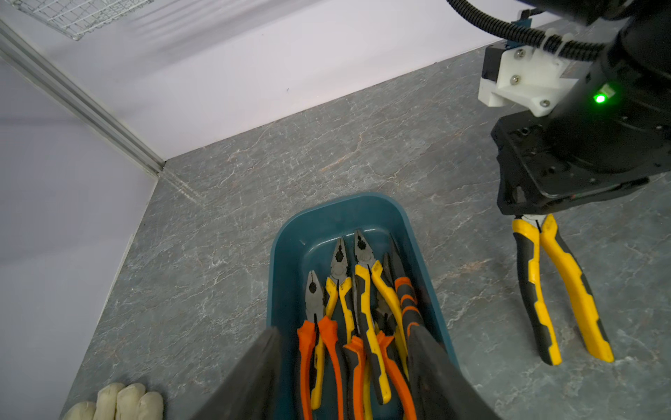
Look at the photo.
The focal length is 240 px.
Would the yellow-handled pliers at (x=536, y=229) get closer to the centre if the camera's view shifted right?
Yes
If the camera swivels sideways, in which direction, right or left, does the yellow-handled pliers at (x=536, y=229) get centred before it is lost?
Right
